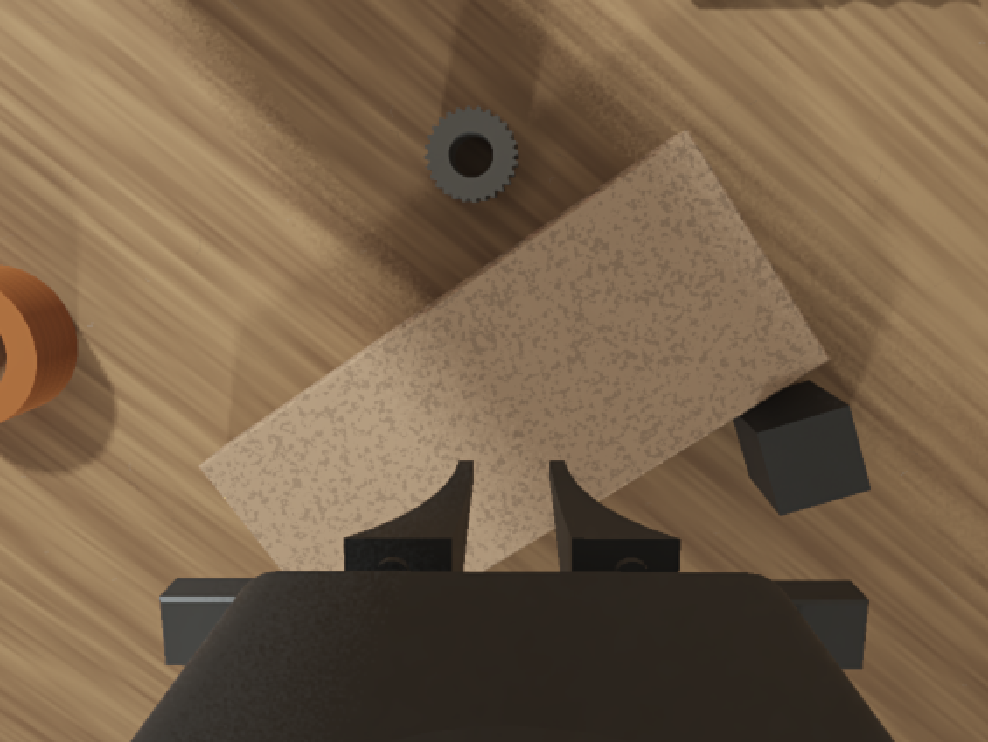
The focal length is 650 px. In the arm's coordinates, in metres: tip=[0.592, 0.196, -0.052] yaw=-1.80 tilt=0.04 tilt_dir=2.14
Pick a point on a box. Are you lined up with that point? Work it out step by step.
Box: pixel (535, 373)
Spot straight below the gripper: (515, 411)
Offset right in the image ≈ 0.006 m
Offset up in the image ≈ 0.012 m
Image right, in the arm's axes = (cos(yaw), sin(yaw)) = (cos(-1.80), sin(-1.80)) = (-0.227, -0.974)
Image up, in the arm's axes = (-sin(yaw), cos(yaw)) = (0.974, -0.227)
Move = offset right × image right + offset up × image up = 0.006 × (-0.227, -0.974) + 0.012 × (0.974, -0.227) = (0.010, -0.009) m
Target = tip + move = (0.592, 0.196) + (0.010, -0.009) = (0.602, 0.187) m
Distance to move = √(0.010² + (-0.009)²) = 0.013 m
Lined up (within 0.02 m)? 0.013 < 0.02, so yes
